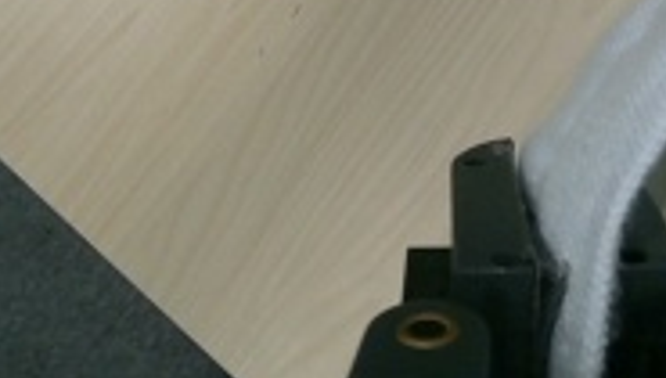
- Between the spot at pixel x=23, y=315 and the spot at pixel x=520, y=117, which is at greater depth?
- The spot at pixel x=23, y=315.
- Tell me the distance between the camera and the spot at pixel x=473, y=347.
- Roughly 7.2cm.
- Checking: how far is the spot at pixel x=59, y=372 from the spot at pixel x=520, y=117?
- Roughly 108.3cm.
- what depth is the spot at pixel x=27, y=322 at
- Roughly 135.8cm.
- nearer the camera? the spot at pixel x=275, y=77 or the spot at pixel x=59, y=372
- The spot at pixel x=275, y=77.
- Can you tell how far the spot at pixel x=88, y=113 is from the camera?
- Roughly 52.4cm.
- How far apart are the spot at pixel x=27, y=322 and the spot at pixel x=23, y=315 in real space, point to point?
- Roughly 1.3cm.
